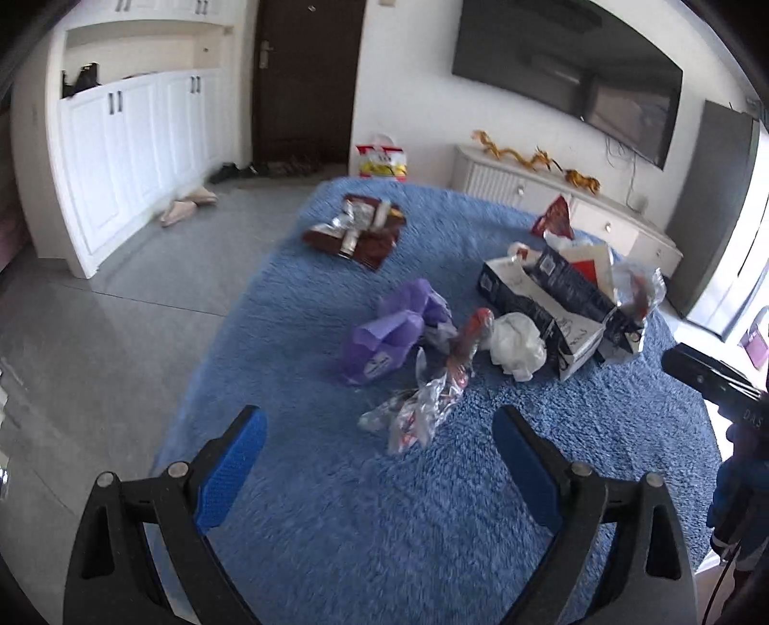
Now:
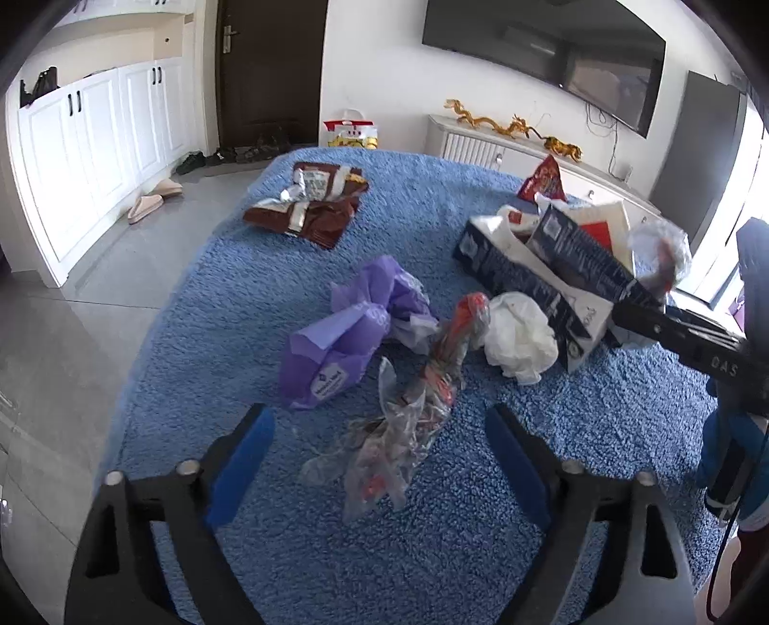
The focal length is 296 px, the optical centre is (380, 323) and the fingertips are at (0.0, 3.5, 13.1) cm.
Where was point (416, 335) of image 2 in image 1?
[441, 337]
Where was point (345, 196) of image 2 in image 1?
[387, 228]
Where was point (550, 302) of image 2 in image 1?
[547, 325]
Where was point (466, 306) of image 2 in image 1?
[477, 317]
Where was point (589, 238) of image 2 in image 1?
[578, 273]
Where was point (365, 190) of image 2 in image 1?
[403, 223]
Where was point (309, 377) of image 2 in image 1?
[364, 361]
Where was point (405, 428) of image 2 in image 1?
[432, 395]
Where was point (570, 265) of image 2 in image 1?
[561, 295]
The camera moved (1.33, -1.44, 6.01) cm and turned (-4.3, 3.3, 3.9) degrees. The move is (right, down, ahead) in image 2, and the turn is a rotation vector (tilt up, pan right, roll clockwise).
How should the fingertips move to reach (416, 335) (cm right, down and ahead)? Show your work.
Match in image 1: (441, 337)
Lens distortion: small
Without the rotation = (441, 337) rotated by (4.3, -3.3, -3.9) degrees = (423, 311)
Shift in y = 311 - 335 = -24 px
Pixels from centre = 311 - 323 = -12 px
Depth = (focal length * move down - pixels from centre * move ahead) / shift = (296 * (-1.44) - (-12) * 6.01) / (-24) = (-426.24 - (-72.12)) / (-24) = -354.12 / (-24) = 14.8 cm
Right of the camera = (x - centre x) * depth / focal length = (416 - 380) * 14.8 / 296 = 1.8 cm
Down from the camera = (y - centre y) * depth / focal length = (335 - 323) * 14.8 / 296 = 0.6 cm
From the fingertips = (right, down, depth) - fingertips = (1.8, 0.6, 14.8) - (0.0, 3.5, 13.1) = (1.8, -2.9, 1.7) cm
Would the fingertips close on that exact spot? no
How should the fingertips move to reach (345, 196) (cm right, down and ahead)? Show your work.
Match in image 1: (387, 228)
Lens distortion: too large to triangulate
Depth ~ 23.5 cm
Right of the camera ~ -3.0 cm
Down from the camera ~ -10.9 cm
From the fingertips = (right, down, depth) - fingertips = (-3.0, -10.9, 23.5) - (0.0, 3.5, 13.1) = (-3.0, -14.4, 10.4) cm
Would the fingertips close on that exact spot? no
